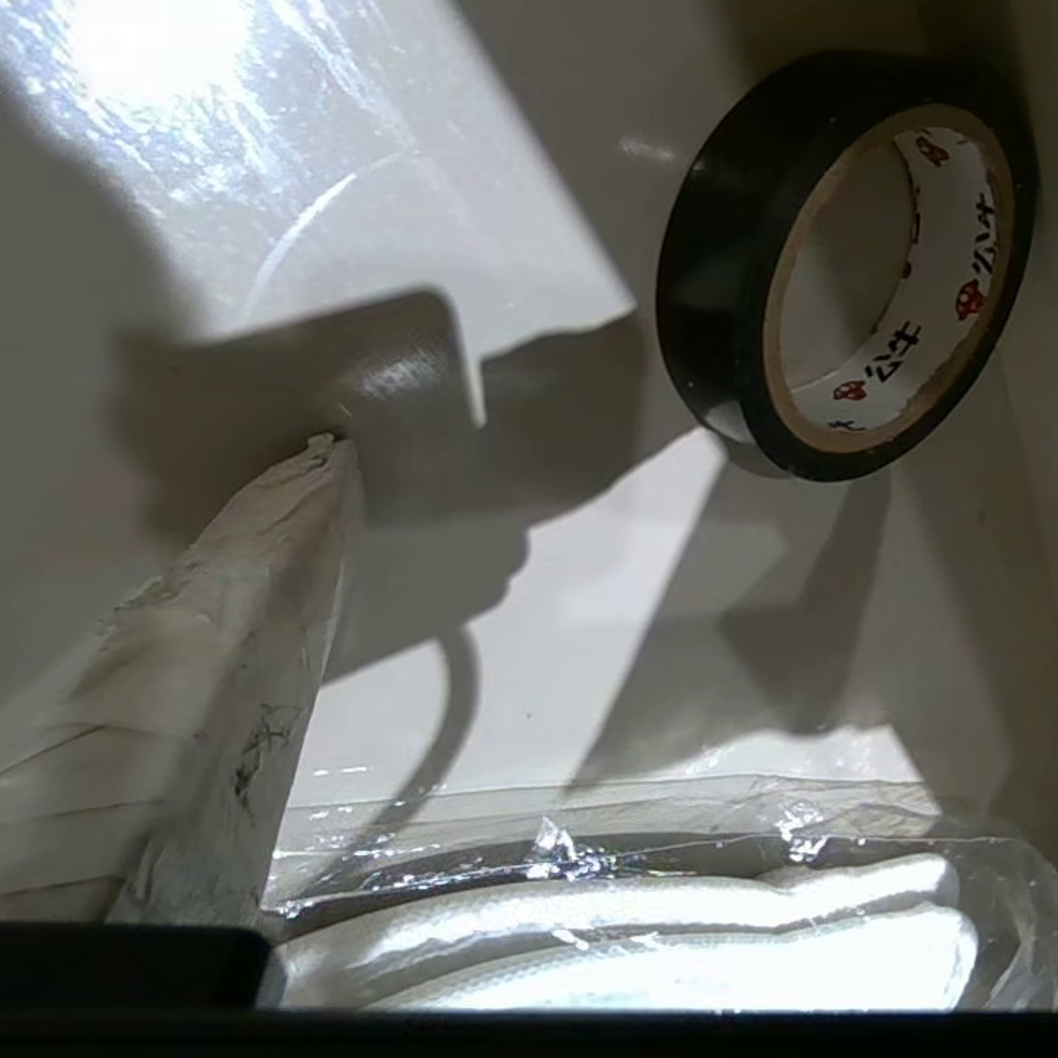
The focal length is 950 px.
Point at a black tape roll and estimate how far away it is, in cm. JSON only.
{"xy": [845, 105], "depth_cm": 12.8}
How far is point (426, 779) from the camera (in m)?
0.16
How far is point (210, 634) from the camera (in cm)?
8.5
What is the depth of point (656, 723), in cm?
18.9
